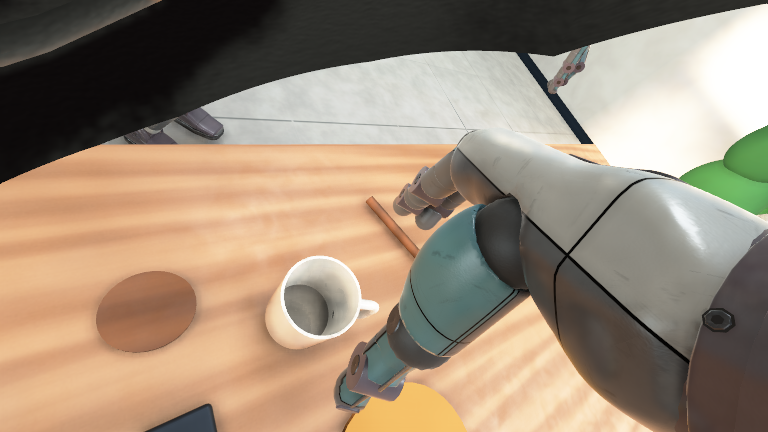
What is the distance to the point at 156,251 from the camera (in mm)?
332

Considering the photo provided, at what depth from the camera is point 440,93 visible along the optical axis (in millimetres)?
2415

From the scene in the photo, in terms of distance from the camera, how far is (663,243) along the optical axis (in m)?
0.06

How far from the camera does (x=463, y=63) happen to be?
2.94m

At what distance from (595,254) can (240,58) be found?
7.6cm

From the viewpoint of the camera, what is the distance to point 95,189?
33.1 centimetres

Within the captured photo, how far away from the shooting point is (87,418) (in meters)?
0.25

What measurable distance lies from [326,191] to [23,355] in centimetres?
35.0

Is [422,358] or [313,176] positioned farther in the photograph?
[313,176]

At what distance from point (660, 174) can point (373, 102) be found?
1.98 metres

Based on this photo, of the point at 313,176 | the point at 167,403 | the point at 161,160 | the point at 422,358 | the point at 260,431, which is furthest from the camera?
the point at 313,176

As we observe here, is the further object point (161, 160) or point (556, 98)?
point (556, 98)

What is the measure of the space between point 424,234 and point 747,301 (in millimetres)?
499

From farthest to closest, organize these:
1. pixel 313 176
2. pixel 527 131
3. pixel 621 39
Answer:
pixel 621 39
pixel 527 131
pixel 313 176

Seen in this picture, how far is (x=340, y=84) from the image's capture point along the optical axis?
1838mm

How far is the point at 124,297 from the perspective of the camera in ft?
0.97

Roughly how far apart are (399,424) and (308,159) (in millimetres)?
398

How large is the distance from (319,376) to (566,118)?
4.22m

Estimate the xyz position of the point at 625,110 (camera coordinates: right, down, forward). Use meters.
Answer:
(2.566, -1.121, 3.181)

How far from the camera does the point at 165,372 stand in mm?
289

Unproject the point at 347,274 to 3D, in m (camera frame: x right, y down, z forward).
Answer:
(-0.041, 0.065, 0.333)

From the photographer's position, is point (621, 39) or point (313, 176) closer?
point (313, 176)

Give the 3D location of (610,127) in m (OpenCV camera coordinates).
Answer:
(2.500, -0.977, 3.304)
